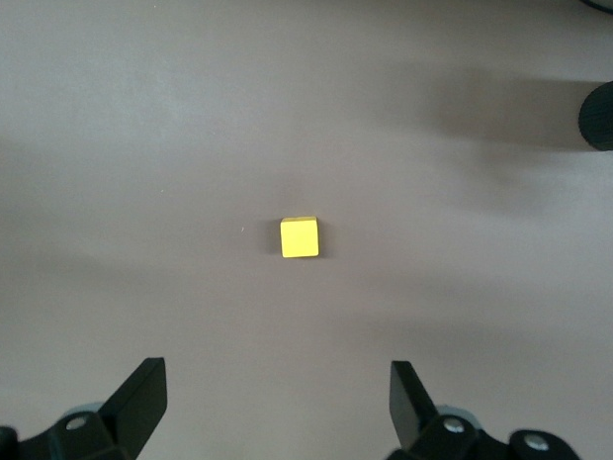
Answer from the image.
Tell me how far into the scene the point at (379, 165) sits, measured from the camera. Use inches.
22 inches
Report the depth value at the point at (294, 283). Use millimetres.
581 millimetres
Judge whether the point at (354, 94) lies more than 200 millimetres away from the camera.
Yes
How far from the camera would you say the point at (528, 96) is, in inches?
21 inches
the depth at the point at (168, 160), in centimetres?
56 centimetres
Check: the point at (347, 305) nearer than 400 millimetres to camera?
No
